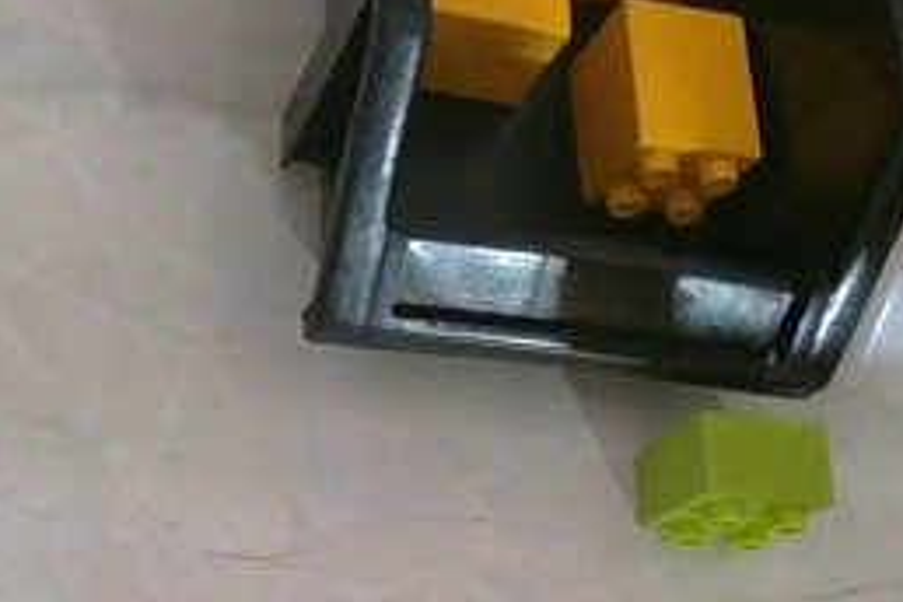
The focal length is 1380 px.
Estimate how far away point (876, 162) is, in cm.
28.6
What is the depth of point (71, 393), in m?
0.28
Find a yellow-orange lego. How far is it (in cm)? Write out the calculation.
Position in the image: (659, 85)
Edges: (652, 2), (677, 221)
Size in pixels = √((677 - 652)² + (221 - 2)²) = 220 px
Real size ≈ 5.1 cm
Depth = focal length × real size / size in pixels = 1380 × 5.1 / 220 = 32.0 cm
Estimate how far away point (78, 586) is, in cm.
27.2
